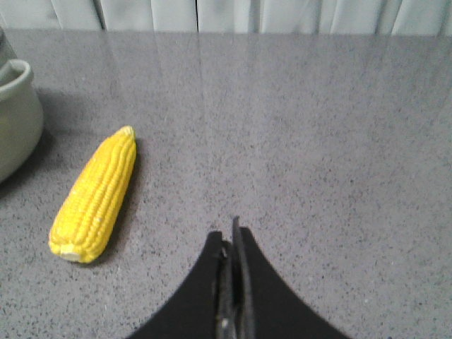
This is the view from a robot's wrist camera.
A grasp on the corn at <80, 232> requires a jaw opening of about 4.8 cm.
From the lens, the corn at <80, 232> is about 30.3 cm away.
